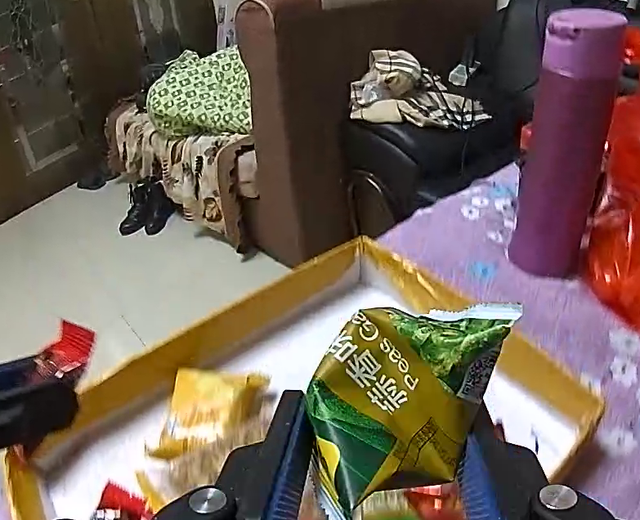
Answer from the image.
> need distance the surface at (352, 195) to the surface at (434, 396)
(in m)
~1.45 m
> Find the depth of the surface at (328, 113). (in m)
~1.40 m
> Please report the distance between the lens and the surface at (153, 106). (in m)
~1.89 m
